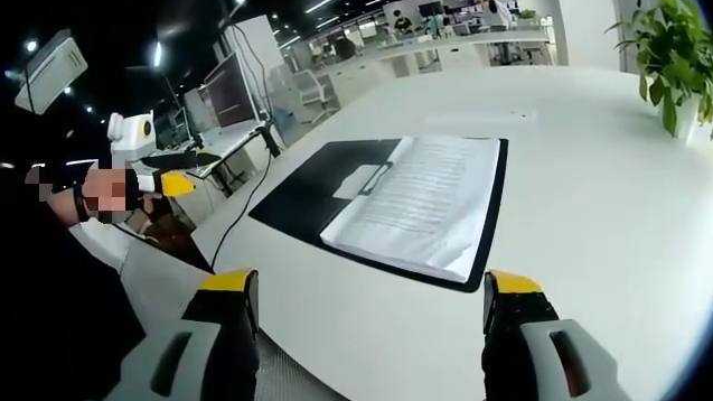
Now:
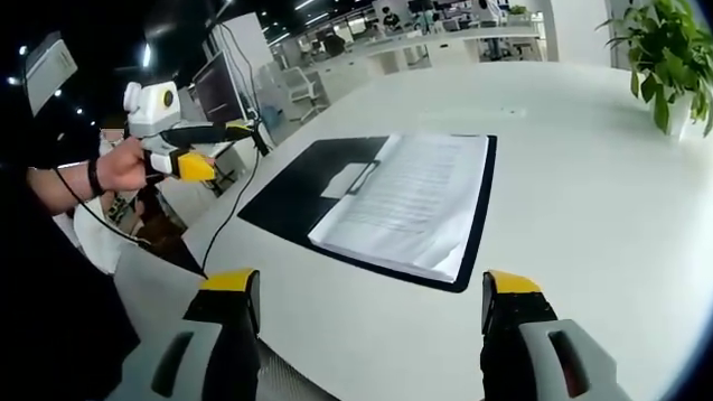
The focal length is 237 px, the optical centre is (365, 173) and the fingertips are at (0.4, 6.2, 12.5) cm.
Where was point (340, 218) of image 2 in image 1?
[353, 219]
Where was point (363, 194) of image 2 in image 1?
[375, 195]
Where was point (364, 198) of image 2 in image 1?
[376, 199]
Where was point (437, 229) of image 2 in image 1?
[449, 229]
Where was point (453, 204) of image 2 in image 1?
[465, 205]
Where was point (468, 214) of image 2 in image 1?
[480, 215]
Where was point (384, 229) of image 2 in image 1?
[397, 229]
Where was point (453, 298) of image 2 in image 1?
[465, 298]
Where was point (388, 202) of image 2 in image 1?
[401, 203]
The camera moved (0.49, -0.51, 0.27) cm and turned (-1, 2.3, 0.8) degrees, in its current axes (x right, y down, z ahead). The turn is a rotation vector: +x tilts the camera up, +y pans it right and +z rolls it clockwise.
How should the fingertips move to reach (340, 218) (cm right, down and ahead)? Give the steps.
In image 1: (353, 219)
Lens distortion: small
Without the rotation = (353, 219) rotated by (1, -2.3, -0.8) degrees = (344, 215)
Disparity in x = 344 - 340 = 4 px, too small to triangulate
Depth: about 35.2 cm
Right of the camera: about -3.8 cm
Down from the camera: about 6.9 cm
Offset = (right, down, depth) - fingertips = (-3.8, 6.9, 35.2) - (0.4, 6.2, 12.5) = (-4.2, 0.7, 22.7) cm
Would closing now pinch that exact spot? no
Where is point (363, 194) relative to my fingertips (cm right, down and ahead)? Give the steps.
In image 1: (375, 195)
Lens distortion: small
Without the rotation = (375, 195) rotated by (1, -2.3, -0.8) degrees = (366, 191)
Disparity in x = 366 - 363 = 3 px, too small to triangulate
Depth: about 38.5 cm
Right of the camera = (x - centre x) * depth / focal length = (363 - 365) * 38.5 / 237 = -0.3 cm
Down from the camera = (y - centre y) * depth / focal length = (194 - 173) * 38.5 / 237 = 3.4 cm
Offset = (right, down, depth) - fingertips = (-0.3, 3.4, 38.5) - (0.4, 6.2, 12.5) = (-0.7, -2.8, 26.0) cm
Would closing now pinch that exact spot? no
